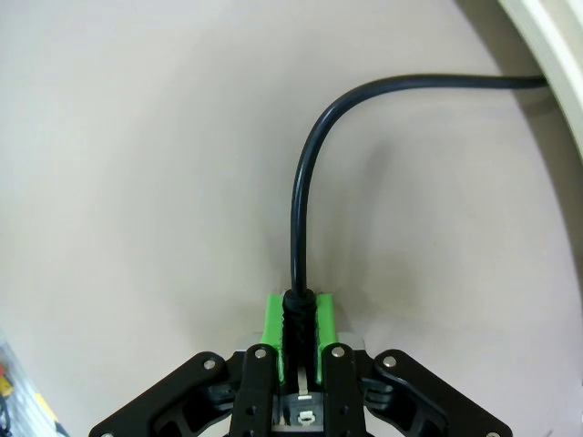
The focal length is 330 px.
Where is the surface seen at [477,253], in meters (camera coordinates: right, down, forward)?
(0.098, 0.015, 0.156)

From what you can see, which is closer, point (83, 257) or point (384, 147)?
point (384, 147)

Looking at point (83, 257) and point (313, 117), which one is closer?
point (313, 117)

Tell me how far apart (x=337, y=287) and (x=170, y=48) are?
0.519 feet

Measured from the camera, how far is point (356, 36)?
0.148m

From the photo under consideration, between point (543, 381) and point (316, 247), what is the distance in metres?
0.186

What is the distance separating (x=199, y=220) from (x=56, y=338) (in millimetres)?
149

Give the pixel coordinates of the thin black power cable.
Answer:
(296, 191)

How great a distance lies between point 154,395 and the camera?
0.083m

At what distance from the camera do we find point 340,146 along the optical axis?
0.512 feet

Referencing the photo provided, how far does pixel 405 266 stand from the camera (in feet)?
0.526

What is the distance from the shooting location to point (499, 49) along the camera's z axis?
5.49 inches

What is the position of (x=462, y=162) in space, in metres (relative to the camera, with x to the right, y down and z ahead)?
(0.087, -0.032, 0.151)

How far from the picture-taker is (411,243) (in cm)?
15.9

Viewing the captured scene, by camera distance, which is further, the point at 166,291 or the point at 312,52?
the point at 166,291

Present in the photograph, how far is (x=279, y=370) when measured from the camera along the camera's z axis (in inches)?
3.98

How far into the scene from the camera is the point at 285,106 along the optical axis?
0.512 ft

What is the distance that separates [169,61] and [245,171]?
7.7cm
